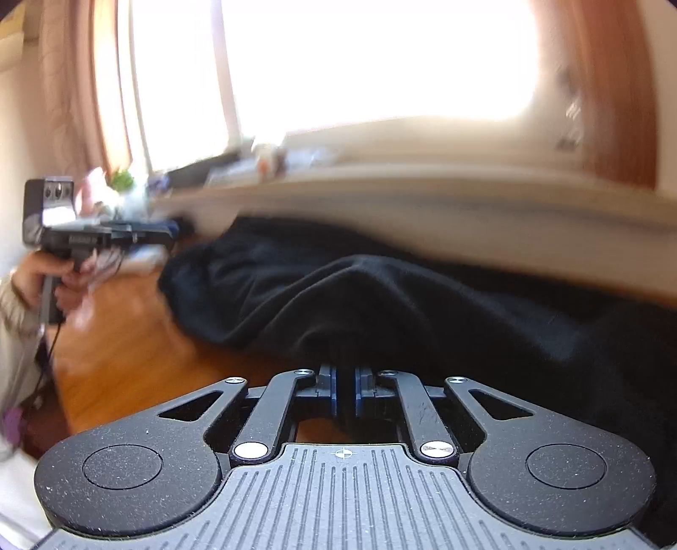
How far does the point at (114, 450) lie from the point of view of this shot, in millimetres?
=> 49mm
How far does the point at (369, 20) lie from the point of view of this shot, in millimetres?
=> 335mm
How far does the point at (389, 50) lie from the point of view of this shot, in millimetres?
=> 351mm
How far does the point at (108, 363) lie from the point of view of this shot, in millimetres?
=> 236mm
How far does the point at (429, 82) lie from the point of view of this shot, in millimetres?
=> 350mm
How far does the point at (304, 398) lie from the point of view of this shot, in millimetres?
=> 87mm
